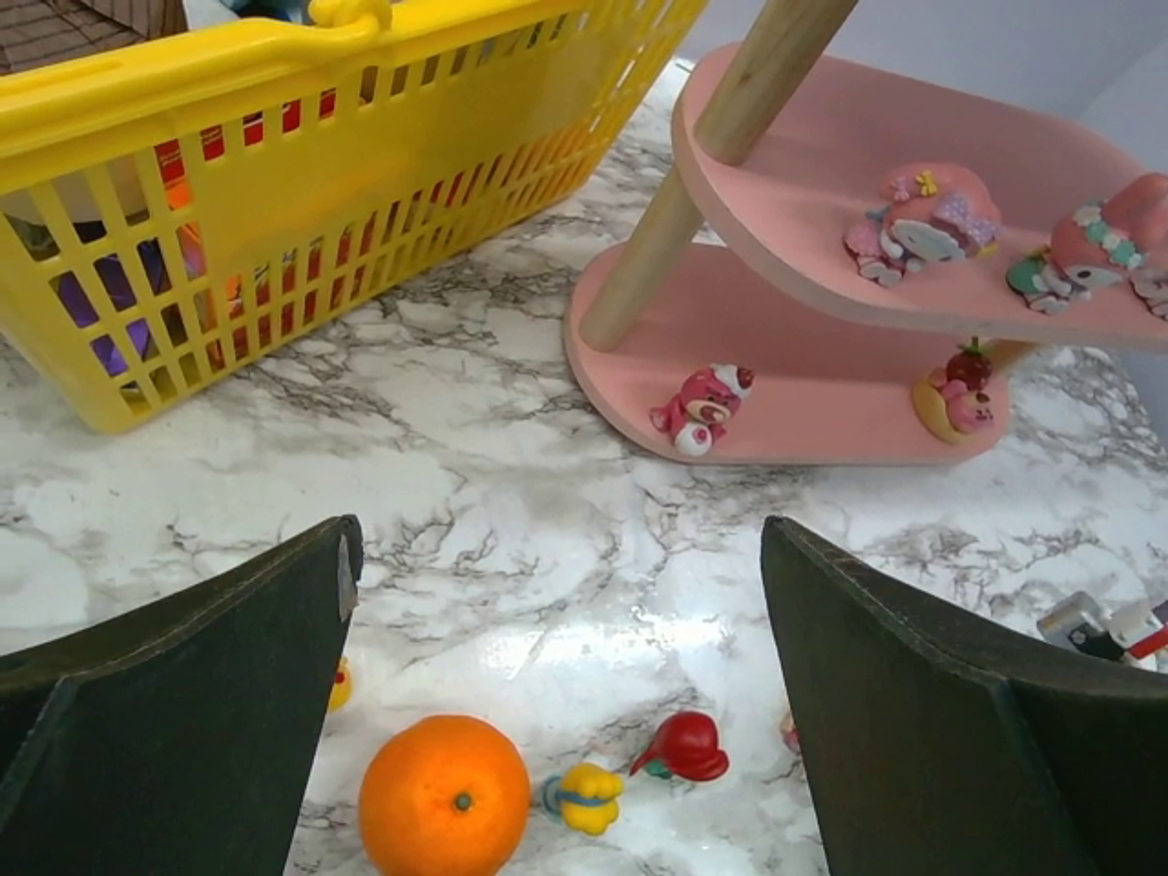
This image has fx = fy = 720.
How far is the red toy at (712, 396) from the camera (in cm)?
44.4
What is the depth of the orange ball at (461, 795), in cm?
31.3
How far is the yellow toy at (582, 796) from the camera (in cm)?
32.6
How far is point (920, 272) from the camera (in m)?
0.353
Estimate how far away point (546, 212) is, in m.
0.549
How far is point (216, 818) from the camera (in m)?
0.094
